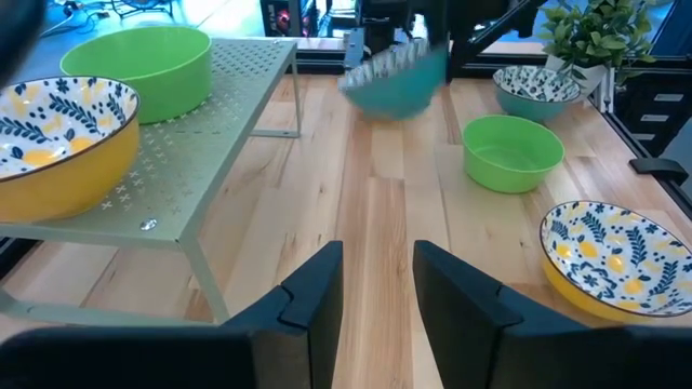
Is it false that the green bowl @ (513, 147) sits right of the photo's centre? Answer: no
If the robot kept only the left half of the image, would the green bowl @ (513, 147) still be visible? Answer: no
